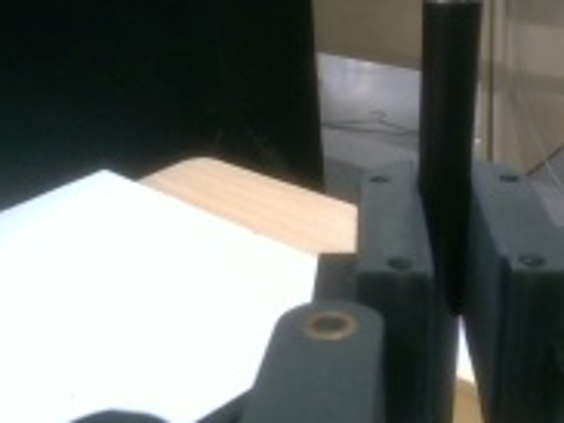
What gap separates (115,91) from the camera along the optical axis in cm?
114.9

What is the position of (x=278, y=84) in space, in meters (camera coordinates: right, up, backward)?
(-0.002, 0.249, -1.317)

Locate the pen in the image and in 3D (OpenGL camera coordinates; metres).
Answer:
(451,81), at (0.021, 0.016, -0.081)

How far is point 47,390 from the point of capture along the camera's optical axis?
0.361 m

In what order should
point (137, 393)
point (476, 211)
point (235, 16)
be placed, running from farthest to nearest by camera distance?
point (235, 16), point (137, 393), point (476, 211)

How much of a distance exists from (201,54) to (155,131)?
0.184 metres

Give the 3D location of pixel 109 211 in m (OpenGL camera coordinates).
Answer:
(-0.126, 0.001, -0.525)

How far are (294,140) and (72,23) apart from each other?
0.484 meters

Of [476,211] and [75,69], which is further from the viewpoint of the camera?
[75,69]

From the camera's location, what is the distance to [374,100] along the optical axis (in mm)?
2328

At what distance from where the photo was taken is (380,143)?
2136 mm

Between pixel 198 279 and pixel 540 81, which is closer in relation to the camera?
pixel 198 279

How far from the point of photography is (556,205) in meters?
1.653

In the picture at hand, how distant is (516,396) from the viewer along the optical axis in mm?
76

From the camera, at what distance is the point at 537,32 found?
1.411 metres

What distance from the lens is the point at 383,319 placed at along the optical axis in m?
0.076

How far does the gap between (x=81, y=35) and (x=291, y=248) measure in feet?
2.520

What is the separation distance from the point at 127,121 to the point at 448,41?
114.6 centimetres
